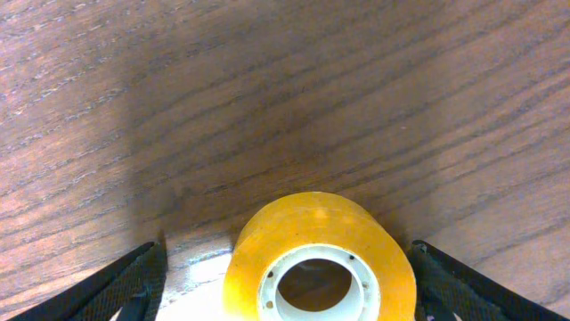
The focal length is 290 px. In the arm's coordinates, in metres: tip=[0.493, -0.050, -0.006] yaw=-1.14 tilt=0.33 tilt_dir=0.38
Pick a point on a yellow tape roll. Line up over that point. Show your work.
Yellow tape roll: pixel (313, 226)
Spot straight below the gripper: (281, 265)
Gap right in the image ≈ 0.009 m
Gap up in the image ≈ 0.019 m
Image right, in the arm's axes = (cos(yaw), sin(yaw)) = (cos(-1.14), sin(-1.14)) = (0.418, -0.909)
Image up, in the arm's axes = (-sin(yaw), cos(yaw)) = (0.909, 0.418)
Move = gap right × image right + gap up × image up = 0.009 × (0.418, -0.909) + 0.019 × (0.909, 0.418) = (0.021, 0.000) m
Goal = tip + move = (0.493, -0.050) + (0.021, 0.000) = (0.514, -0.050) m
Distance to move = √(0.021² + 0.000²) = 0.021 m
Already lined up (within 0.02 m)? 0.021 ≥ 0.02, so no
